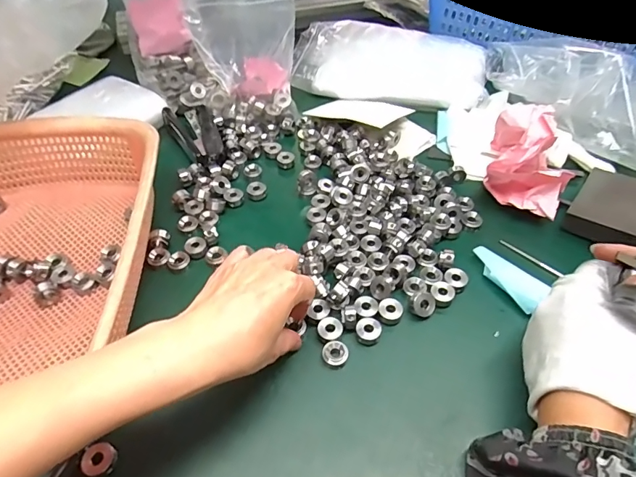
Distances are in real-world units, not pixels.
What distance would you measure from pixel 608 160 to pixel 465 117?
0.157 metres

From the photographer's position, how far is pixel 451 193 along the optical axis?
1.439ft

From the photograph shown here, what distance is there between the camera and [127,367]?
0.699 ft

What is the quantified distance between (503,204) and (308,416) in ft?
0.892

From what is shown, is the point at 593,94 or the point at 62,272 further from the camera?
the point at 593,94

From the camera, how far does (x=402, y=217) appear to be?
0.418 metres

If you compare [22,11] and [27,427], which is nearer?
[27,427]

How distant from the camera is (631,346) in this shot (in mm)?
243

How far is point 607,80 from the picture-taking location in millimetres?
452

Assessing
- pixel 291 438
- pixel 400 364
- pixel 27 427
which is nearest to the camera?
pixel 27 427

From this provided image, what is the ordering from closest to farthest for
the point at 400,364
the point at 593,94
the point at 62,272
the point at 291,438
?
the point at 291,438, the point at 400,364, the point at 62,272, the point at 593,94

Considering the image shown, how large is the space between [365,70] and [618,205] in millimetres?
344

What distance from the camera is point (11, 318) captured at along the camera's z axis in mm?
364

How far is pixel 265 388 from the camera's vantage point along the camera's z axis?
0.320m

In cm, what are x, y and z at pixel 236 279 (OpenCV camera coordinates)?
(-5.3, 2.7, 28.2)

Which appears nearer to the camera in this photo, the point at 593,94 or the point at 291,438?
the point at 291,438

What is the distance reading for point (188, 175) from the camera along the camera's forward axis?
460mm

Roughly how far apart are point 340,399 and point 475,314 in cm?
13.3

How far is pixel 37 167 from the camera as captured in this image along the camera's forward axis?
0.442 meters

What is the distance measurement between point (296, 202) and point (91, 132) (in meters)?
0.212

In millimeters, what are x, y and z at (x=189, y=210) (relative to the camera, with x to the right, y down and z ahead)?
(-128, -28, 433)

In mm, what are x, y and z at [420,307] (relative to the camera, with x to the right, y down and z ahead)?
(83, 56, 350)

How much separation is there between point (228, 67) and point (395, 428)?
1.454ft
